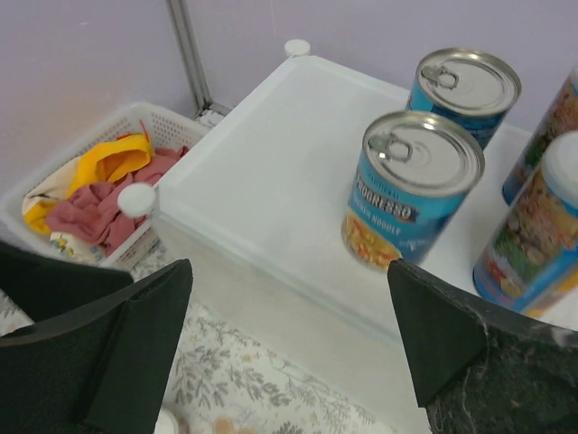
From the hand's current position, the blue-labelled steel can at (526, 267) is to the right.
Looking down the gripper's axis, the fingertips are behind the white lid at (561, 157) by eight centimetres.
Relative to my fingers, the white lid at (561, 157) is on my right.
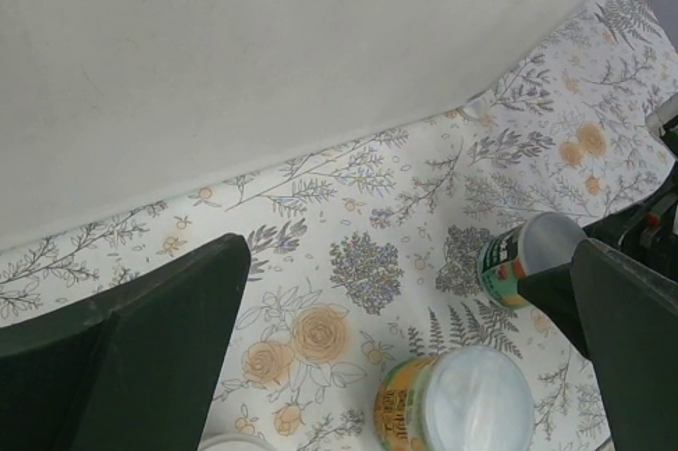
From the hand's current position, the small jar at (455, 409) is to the right.
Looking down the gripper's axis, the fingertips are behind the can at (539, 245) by fourteen centimetres.
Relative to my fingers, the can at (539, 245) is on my right.
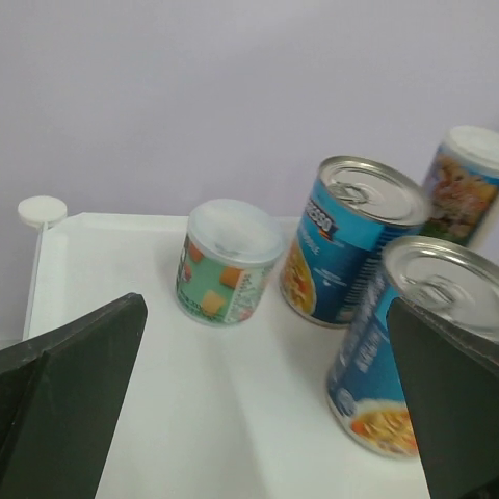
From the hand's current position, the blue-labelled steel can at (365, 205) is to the right.
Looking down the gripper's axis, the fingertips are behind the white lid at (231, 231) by eleven centimetres.
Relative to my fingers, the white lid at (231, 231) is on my left.
